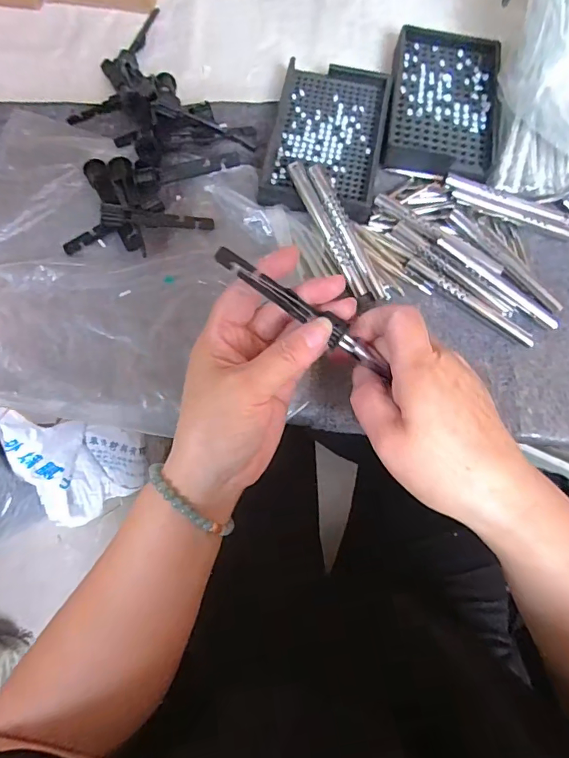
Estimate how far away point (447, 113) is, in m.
0.373
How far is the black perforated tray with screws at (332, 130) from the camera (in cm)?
36.5
